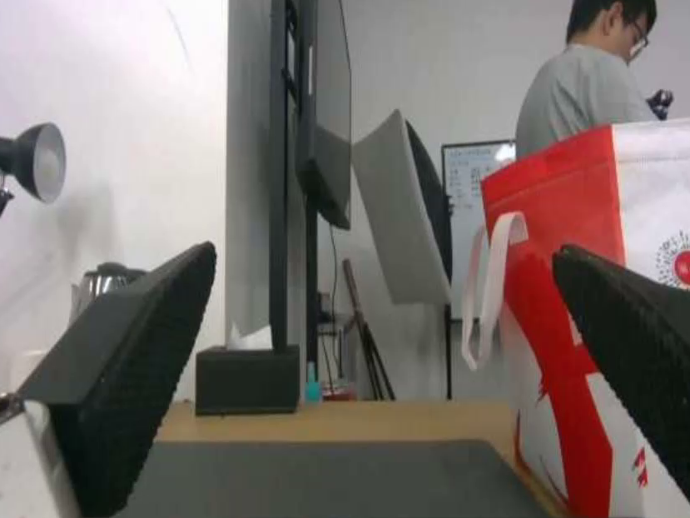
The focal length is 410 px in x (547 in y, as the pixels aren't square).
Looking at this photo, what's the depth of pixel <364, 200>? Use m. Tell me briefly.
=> That's 2.12 metres.
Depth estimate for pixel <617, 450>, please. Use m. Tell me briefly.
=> Pixel <617, 450> sits about 0.33 metres away.
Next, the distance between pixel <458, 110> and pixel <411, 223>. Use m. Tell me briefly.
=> About 1.46 metres.
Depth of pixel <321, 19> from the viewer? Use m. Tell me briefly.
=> Estimated at 0.95 metres.
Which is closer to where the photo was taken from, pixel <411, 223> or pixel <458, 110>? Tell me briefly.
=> Pixel <411, 223>.
